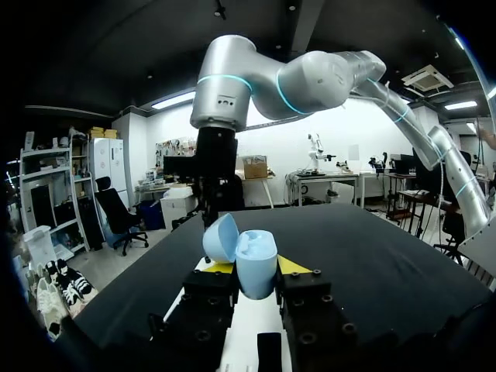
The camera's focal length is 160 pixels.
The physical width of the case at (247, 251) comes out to 2.4 cm.
